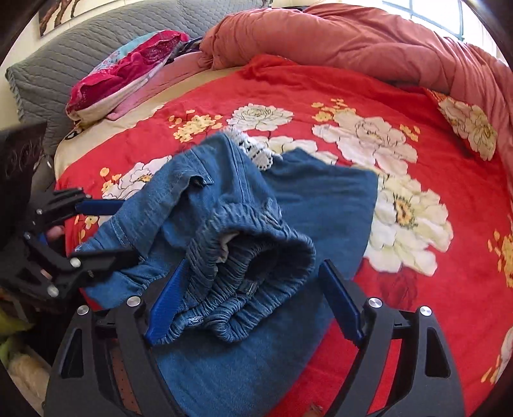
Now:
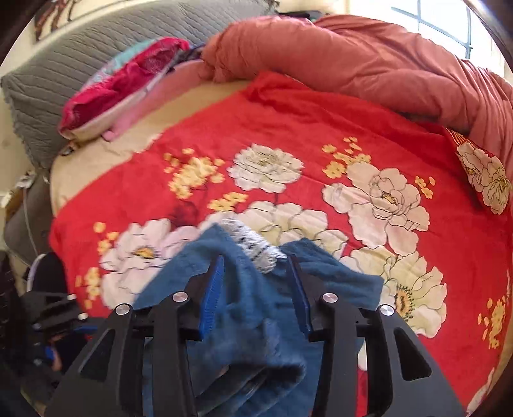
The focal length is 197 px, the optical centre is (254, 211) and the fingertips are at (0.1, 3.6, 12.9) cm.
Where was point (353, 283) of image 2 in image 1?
[348, 176]
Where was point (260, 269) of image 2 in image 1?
[258, 167]
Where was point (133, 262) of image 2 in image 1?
[134, 186]
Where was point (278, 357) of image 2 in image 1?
[283, 229]
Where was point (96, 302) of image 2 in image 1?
[91, 229]
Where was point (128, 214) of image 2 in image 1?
[132, 158]
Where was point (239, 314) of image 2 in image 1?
[235, 200]
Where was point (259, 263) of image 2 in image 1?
[258, 161]
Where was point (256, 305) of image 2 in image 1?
[253, 194]
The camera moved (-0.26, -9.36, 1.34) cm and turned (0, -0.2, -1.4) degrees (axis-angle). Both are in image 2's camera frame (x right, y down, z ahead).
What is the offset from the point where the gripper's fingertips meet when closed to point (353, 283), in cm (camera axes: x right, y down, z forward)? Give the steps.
Match in image 1: (348, 176)
Lens distortion: too large to triangulate
Depth by eye ≈ 14.8 cm
Right of the camera ≈ 8.6 cm
Down from the camera ≈ 6.2 cm
From the fingertips = (right, down, depth) - fingertips = (8.6, 6.2, 14.8) - (0.1, 3.6, 12.9) = (8.5, 2.6, 1.9) cm
Between the fingers? no
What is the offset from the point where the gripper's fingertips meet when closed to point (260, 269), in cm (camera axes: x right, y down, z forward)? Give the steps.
Match in image 1: (258, 167)
Lens distortion: small
Corrected for the turn = (258, 167) rotated by (0, 0.2, 1.4) degrees = (260, 167)
Parallax in y = 167 - 269 = -102 px
Pixels from centre = 167 - 211 = -44 px
Depth = (focal length * move down - pixels from centre * move ahead) / parallax = (197 * (-9.36) - (-44) * 1.34) / (-102) = (-1843.92 - (-58.96)) / (-102) = -1784.96 / (-102) = 17.5 cm
Right of the camera ≈ 0.5 cm
Down from the camera ≈ 5.3 cm
From the fingertips = (right, down, depth) - fingertips = (0.5, 5.3, 17.5) - (0.1, 3.6, 12.9) = (0.4, 1.7, 4.6) cm
Between the fingers? no
